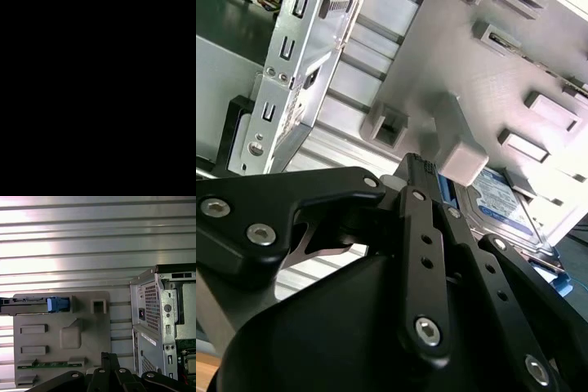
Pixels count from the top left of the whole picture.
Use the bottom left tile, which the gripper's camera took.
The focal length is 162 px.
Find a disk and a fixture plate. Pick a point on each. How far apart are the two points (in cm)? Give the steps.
Disk: pixel (21, 305), depth ≈ 21.7 cm
Fixture plate: pixel (62, 339), depth ≈ 22.6 cm
Difference in the image plane ≈ 7.1 cm
Depth difference = 22.6 − 21.7 = 0.9 cm
Total distance = √(difference in the image plane² + depth difference²) = √(7.1² + 0.9²) = 7.2 cm
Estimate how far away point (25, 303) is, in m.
0.216
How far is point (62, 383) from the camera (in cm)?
9.3
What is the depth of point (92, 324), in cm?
36.6
